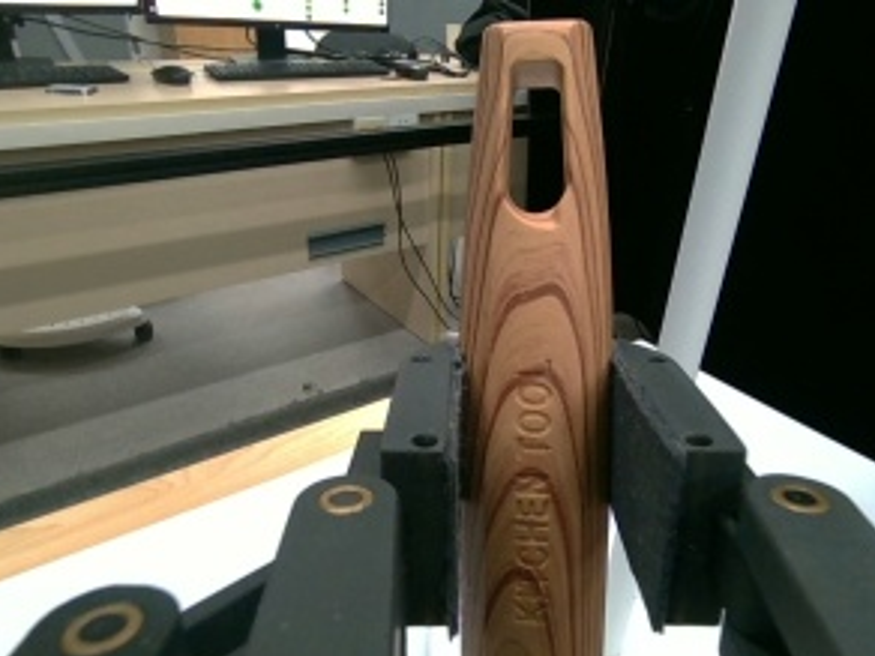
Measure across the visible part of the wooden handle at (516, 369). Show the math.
True size: about 2.1 cm
Edge pixels: (465, 369), (606, 369)
Size in the image = 606 - 465 = 141 px
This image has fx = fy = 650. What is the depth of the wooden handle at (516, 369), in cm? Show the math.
Depth = focal length * true size / size in the image = 650 * 2.1 / 141 = 9.7 cm
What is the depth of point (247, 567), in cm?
43.9
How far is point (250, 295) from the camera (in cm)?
222.2
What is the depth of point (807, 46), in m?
1.15
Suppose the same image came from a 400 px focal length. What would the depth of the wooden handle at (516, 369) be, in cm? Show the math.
Depth = focal length * true size / size in the image = 400 * 2.1 / 141 = 6.0 cm
